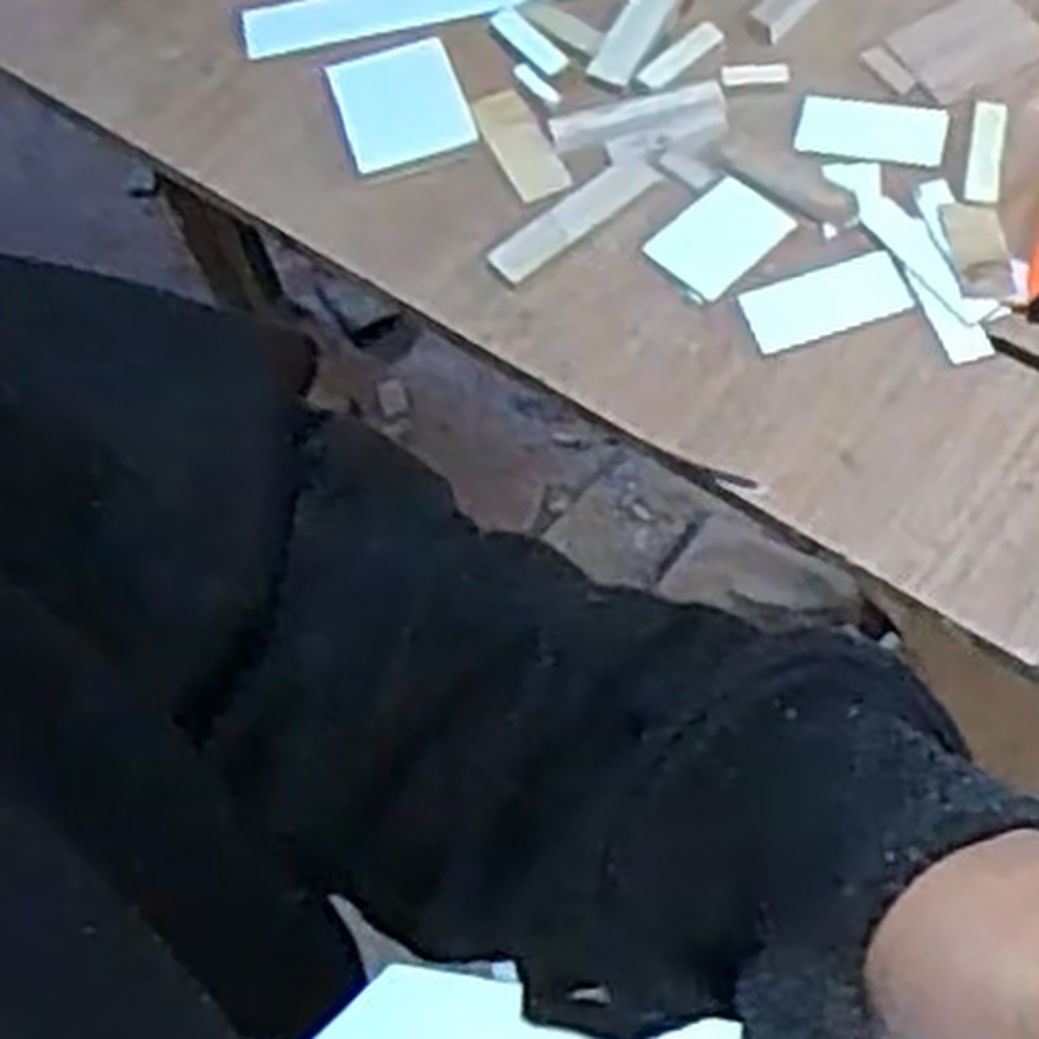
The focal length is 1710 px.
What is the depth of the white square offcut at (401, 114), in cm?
105.6
